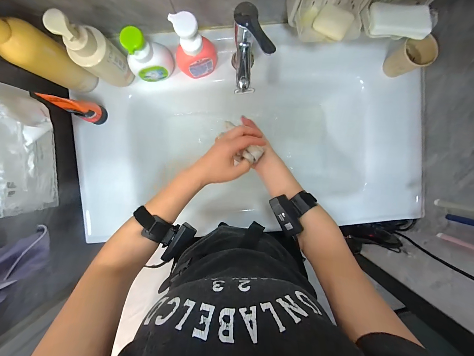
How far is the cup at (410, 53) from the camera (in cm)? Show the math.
Opposite edges: (382, 66), (438, 46)
True span: about 14.0 cm
Span in pixels = sqrt((438 - 382)^2 + (66 - 46)^2) = 59 px
Focal length: about 210 px
Distance from the camera = focal length * true span / span in pixels = 210 * 14.0 / 59 = 49.8 cm
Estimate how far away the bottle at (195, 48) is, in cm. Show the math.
Opposite edges: (184, 11), (198, 78)
True span: about 14.8 cm
Span in pixels = sqrt((198 - 184)^2 + (78 - 11)^2) = 68 px
Distance from the camera = focal length * true span / span in pixels = 210 * 14.8 / 68 = 45.7 cm
